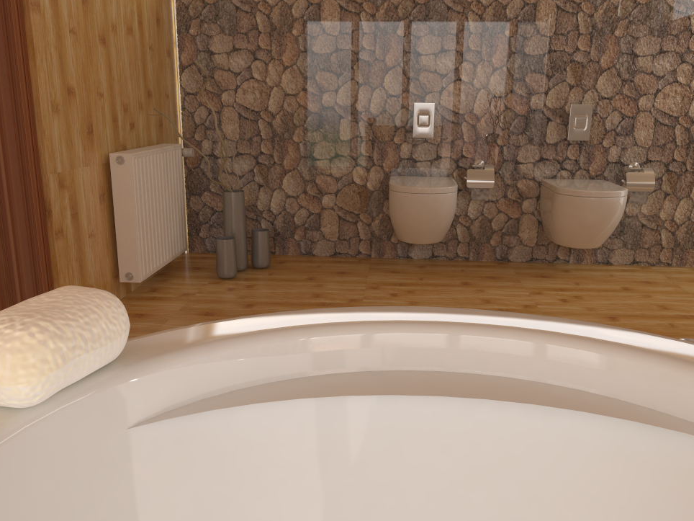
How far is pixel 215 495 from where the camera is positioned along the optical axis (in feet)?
2.24

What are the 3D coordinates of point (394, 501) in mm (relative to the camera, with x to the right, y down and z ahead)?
(56, 285, 753)

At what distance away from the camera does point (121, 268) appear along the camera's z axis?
2996 mm

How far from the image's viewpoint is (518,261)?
386 centimetres

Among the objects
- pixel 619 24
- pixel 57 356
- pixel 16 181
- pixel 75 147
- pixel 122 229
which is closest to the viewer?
pixel 57 356

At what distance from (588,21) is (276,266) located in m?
2.20

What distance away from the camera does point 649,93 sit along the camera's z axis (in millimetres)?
3568

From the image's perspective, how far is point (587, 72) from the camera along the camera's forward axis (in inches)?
140

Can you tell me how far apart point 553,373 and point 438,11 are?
3238 millimetres

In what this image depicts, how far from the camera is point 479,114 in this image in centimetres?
367

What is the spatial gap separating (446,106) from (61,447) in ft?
11.1

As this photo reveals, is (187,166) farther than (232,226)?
Yes

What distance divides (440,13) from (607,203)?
138 cm

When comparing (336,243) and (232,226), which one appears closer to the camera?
(232,226)

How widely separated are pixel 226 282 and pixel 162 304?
45 cm

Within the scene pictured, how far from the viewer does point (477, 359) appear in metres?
0.73

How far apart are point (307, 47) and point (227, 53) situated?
1.55 feet

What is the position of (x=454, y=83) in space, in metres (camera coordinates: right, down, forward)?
(0.61, -1.00, 3.64)

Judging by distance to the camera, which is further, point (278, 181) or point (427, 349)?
point (278, 181)

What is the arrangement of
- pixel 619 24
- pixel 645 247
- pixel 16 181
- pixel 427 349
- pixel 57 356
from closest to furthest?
pixel 57 356, pixel 427 349, pixel 16 181, pixel 619 24, pixel 645 247

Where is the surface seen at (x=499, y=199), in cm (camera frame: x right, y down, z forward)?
(90, -36, 378)

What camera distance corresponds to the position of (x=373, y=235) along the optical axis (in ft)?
12.8

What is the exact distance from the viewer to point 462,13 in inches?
140
